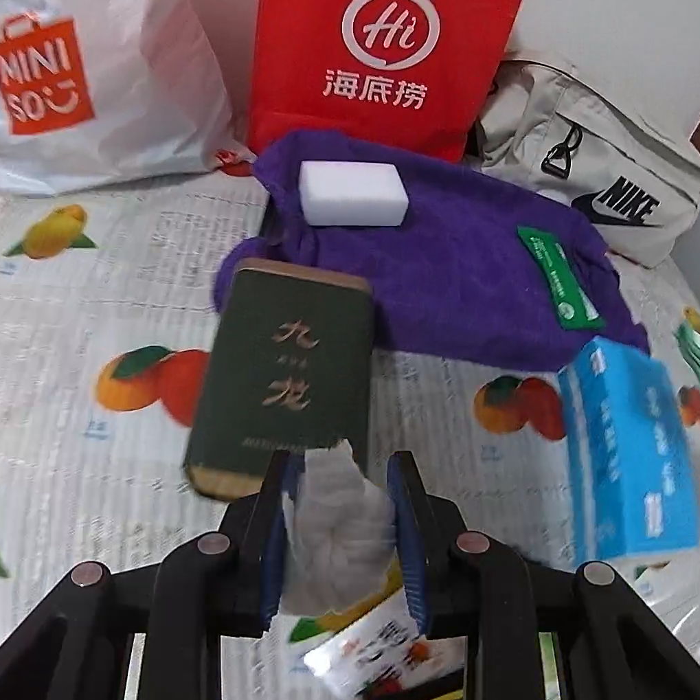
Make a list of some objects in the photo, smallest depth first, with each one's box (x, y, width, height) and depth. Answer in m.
blue box: [559, 337, 141, 243], 0.195 m
white sponge: [300, 161, 108, 66], 0.308 m
purple towel: [214, 131, 434, 241], 0.328 m
green packet: [517, 226, 87, 104], 0.349 m

